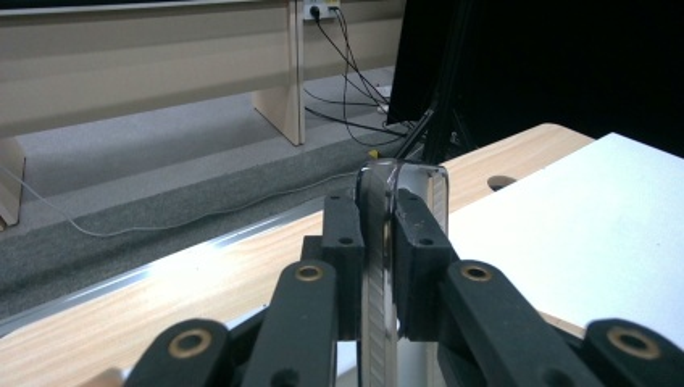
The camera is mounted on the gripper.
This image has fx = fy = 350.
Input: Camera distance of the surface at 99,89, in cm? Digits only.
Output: 121.5
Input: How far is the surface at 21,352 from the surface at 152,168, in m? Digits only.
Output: 1.498
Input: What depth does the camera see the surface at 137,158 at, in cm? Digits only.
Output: 167.3
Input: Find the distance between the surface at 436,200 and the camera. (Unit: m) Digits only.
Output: 0.119
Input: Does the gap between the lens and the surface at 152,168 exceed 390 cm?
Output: No.
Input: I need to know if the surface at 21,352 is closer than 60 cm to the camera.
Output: Yes.
